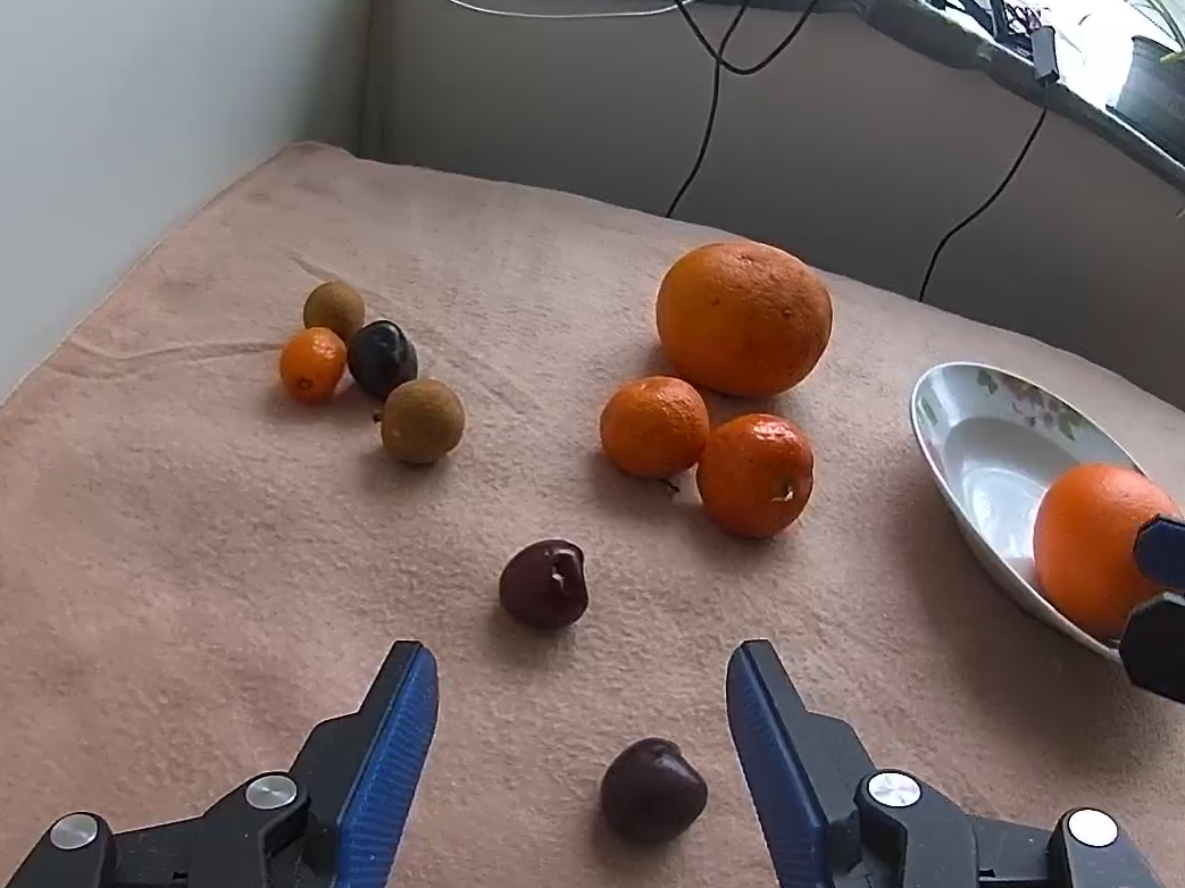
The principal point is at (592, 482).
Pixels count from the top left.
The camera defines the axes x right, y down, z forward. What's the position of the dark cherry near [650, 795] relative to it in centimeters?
(1.5, 7.1, 14.4)
